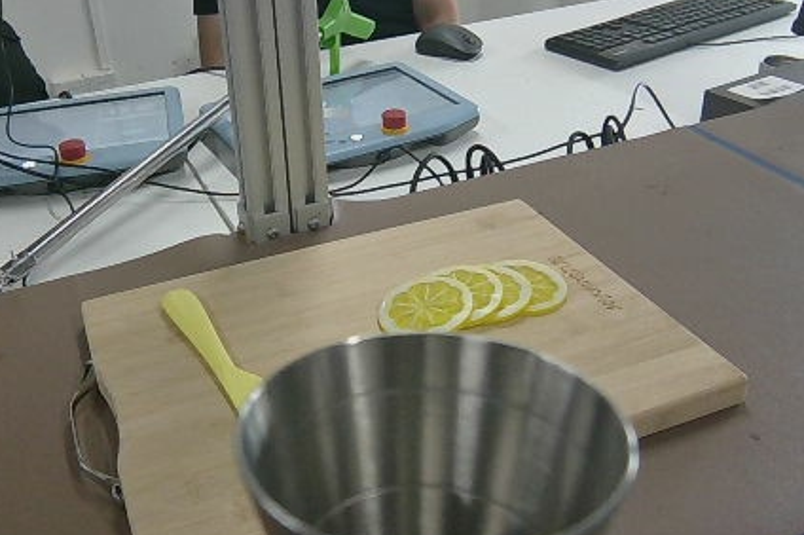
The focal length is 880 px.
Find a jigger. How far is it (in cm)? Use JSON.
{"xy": [437, 477], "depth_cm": 16.5}
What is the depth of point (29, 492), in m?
0.45
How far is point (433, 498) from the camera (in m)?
0.17
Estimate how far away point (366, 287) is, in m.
0.57
